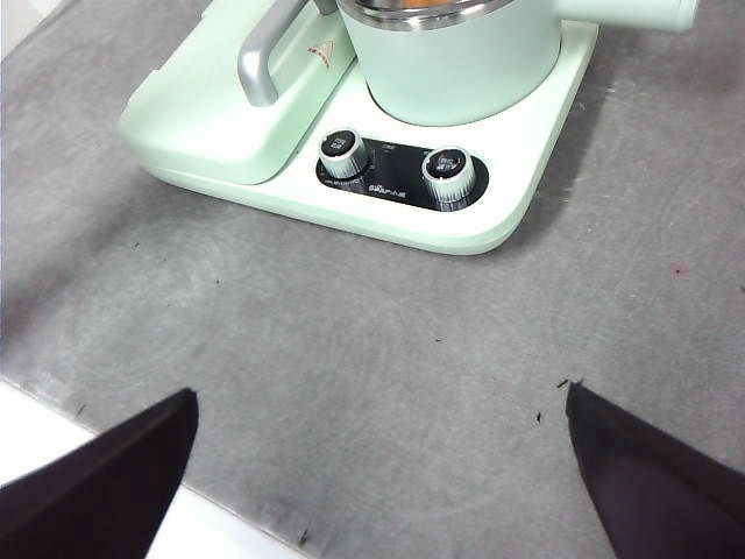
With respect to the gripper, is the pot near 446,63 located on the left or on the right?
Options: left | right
right
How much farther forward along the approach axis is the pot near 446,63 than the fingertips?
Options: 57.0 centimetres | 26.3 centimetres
26.3 centimetres
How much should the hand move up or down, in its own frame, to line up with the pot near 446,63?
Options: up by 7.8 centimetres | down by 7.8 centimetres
up by 7.8 centimetres
